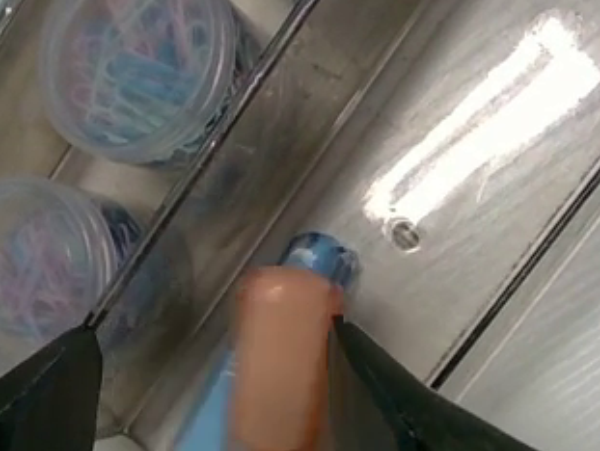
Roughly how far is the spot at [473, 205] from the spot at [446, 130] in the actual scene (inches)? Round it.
1 in.
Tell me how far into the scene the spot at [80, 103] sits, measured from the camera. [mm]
216 mm.
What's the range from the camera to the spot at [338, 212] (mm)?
236 mm.
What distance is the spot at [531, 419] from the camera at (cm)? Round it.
21 cm.
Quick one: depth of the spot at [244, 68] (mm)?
211 mm.
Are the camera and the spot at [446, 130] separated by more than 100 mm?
Yes.
